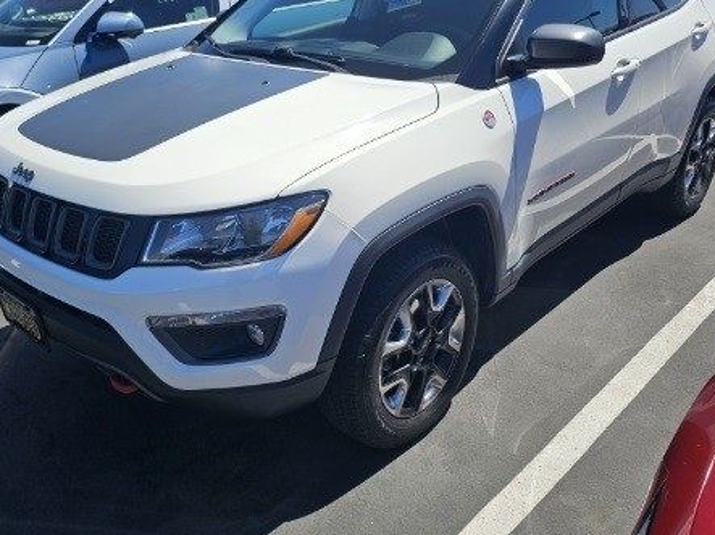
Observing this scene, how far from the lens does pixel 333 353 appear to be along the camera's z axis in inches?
94.1

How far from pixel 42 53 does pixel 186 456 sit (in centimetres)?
303

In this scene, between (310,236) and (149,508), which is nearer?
(310,236)

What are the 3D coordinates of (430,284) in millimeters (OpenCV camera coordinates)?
(255, 58, 2694)

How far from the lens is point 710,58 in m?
4.45

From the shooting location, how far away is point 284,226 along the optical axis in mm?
2202

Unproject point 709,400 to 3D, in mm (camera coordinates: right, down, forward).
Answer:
(771, 291, 1700)

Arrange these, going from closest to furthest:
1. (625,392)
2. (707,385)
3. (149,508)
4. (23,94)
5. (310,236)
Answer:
(707,385), (310,236), (149,508), (625,392), (23,94)

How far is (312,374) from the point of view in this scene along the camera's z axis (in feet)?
7.76

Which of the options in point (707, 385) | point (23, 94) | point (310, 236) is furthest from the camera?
point (23, 94)

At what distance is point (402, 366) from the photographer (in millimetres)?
2758

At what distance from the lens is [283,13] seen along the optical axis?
3548mm

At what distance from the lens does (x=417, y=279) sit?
2593mm

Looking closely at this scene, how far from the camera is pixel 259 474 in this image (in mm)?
2784

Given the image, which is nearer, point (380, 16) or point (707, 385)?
point (707, 385)

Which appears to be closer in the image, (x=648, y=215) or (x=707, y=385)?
(x=707, y=385)

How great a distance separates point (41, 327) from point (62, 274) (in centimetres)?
28

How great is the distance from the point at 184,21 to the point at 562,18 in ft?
9.96

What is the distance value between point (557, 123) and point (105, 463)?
2199 millimetres

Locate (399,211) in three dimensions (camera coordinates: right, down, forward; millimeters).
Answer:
(133, -177, 2416)

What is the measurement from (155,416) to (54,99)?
1360mm

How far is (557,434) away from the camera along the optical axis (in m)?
2.97

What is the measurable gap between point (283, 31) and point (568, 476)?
2234 millimetres
